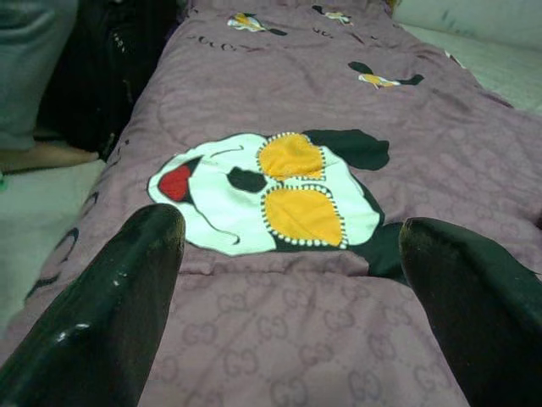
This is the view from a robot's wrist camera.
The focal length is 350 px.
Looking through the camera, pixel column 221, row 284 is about 205 millimetres away.
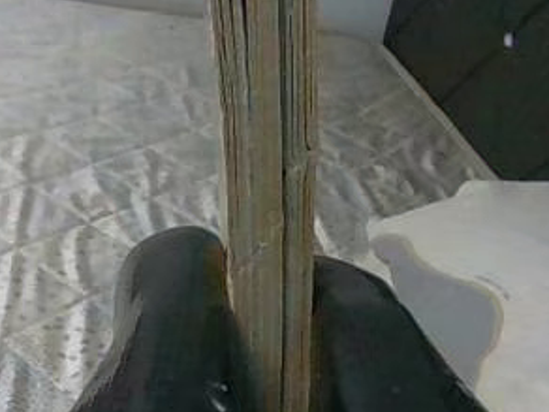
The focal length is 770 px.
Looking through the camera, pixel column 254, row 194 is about 75 millimetres away.
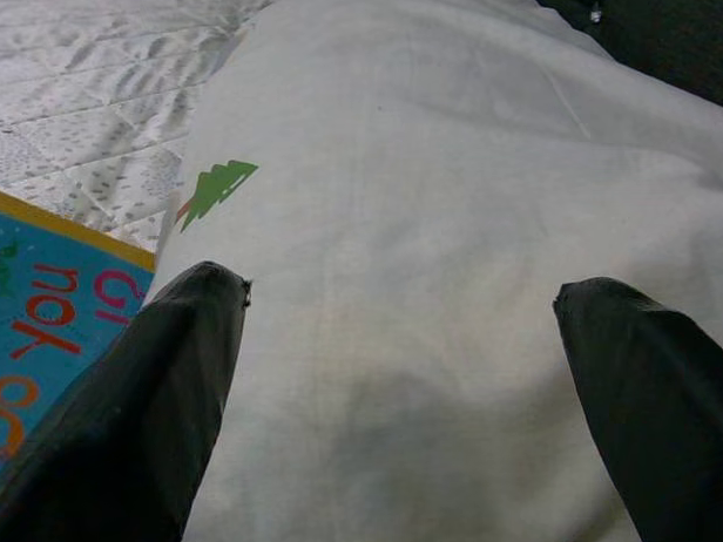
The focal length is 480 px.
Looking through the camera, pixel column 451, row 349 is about 145 millimetres away.
